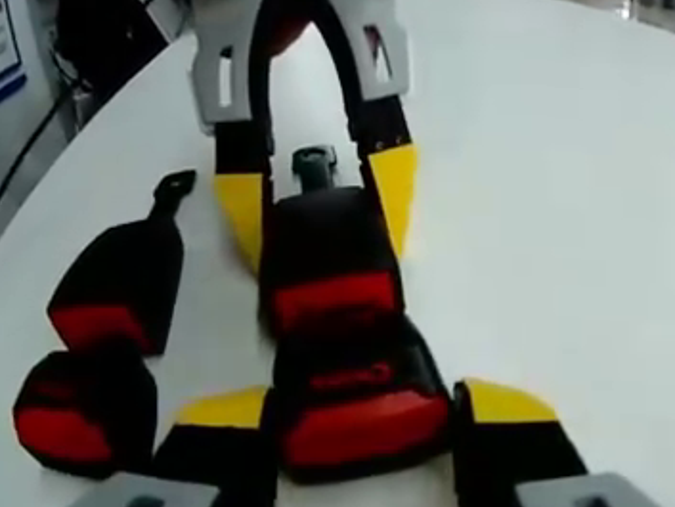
[request] Find the distance between the point at (x=570, y=364) and the camera. (in cm)
[reply] ~12.7 centimeters
[request] i need the depth for the point at (x=450, y=106)
(in cm)
[reply] ~31.1 centimeters
[request] depth of the point at (x=444, y=268)
(in cm)
[reply] ~17.4 centimeters
[request] Tell me the distance from the viewpoint to the point at (x=452, y=362). (in cm)
[reply] ~13.8 centimeters
[request] How far into the scene is the point at (x=526, y=54), counting from the camera (cm)?
[reply] ~43.1 centimeters
[request] What's the depth of the point at (x=670, y=194) in this frame (cm)?
[reply] ~18.9 centimeters
